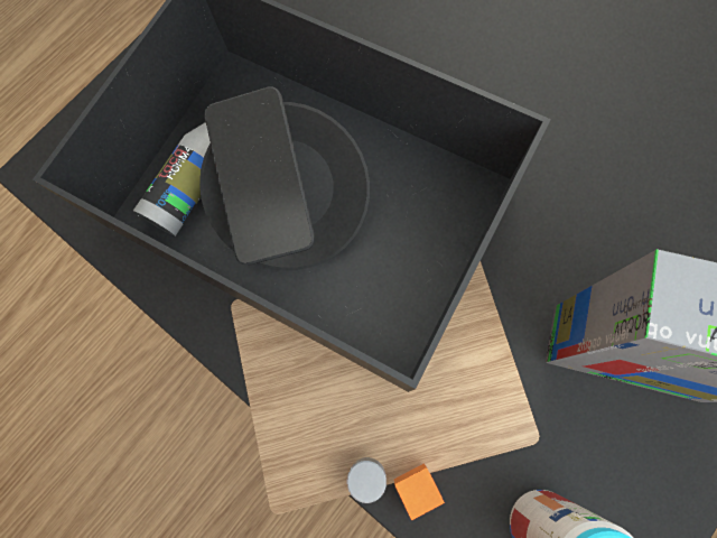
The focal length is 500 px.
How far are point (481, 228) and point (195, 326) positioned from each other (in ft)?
1.05

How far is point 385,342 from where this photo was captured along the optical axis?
510 millimetres

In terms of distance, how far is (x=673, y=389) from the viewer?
0.46m

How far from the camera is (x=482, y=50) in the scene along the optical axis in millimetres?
598

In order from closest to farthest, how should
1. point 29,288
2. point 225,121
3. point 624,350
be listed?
point 624,350 < point 225,121 < point 29,288

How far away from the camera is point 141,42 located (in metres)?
0.48

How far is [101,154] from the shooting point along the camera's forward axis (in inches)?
19.64

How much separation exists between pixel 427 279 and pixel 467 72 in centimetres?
25.8

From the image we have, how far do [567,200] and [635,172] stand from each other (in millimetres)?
83

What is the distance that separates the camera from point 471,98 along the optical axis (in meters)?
0.46

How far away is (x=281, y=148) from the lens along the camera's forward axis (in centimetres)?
46.2

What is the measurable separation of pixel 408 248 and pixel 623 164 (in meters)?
0.26

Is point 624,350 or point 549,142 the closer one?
point 624,350

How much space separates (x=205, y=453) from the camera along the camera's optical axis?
1.19 metres

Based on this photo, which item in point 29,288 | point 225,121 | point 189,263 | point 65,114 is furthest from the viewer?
point 29,288

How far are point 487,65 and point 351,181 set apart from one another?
9.16 inches

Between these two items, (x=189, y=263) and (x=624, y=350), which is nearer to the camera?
(x=624, y=350)

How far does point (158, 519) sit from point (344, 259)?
967 mm

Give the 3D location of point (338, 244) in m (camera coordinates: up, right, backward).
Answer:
(0.025, -0.021, -0.528)

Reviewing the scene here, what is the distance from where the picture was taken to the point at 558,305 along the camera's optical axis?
19.83 inches

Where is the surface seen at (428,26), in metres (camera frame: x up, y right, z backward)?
(0.295, 0.085, -0.610)

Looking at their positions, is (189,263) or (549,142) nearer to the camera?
(189,263)

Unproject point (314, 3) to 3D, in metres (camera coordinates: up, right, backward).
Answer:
(0.331, -0.055, -0.626)
